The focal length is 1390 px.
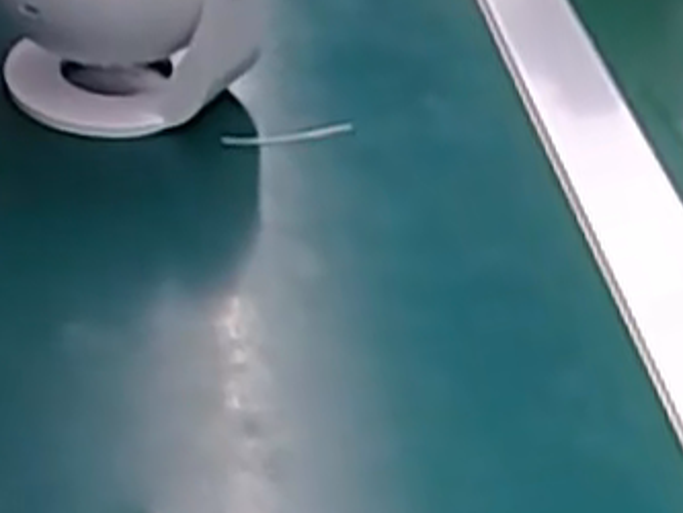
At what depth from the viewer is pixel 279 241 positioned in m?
0.504

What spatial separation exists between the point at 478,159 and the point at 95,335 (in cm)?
18.2

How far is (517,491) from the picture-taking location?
411mm

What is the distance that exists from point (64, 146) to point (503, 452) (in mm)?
224

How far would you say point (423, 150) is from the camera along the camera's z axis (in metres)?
0.557

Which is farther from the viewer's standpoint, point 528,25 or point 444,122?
point 528,25

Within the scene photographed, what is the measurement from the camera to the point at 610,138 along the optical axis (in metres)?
0.793

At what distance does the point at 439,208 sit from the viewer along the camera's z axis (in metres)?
0.524

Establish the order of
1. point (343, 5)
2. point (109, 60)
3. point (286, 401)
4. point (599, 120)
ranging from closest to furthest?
point (286, 401)
point (109, 60)
point (343, 5)
point (599, 120)

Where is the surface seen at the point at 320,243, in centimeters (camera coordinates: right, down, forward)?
(-0.7, -0.5, 50.0)

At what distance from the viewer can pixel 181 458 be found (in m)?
0.409

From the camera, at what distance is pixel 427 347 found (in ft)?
1.520

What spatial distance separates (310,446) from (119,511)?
0.059 metres

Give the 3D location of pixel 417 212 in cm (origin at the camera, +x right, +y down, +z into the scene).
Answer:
(2.8, -1.6, 51.9)

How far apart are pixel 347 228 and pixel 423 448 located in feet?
0.378

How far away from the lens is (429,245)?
0.503 metres

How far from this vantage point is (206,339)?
0.456 m

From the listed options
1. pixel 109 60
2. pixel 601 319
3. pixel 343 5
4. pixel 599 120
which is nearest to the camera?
pixel 601 319

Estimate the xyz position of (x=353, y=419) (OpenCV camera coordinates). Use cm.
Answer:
(0.3, 4.9, 42.5)

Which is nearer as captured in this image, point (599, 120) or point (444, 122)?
point (444, 122)

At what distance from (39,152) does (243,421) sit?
0.179 m

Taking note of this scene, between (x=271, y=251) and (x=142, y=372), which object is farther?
(x=271, y=251)

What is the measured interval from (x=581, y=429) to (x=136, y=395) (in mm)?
137
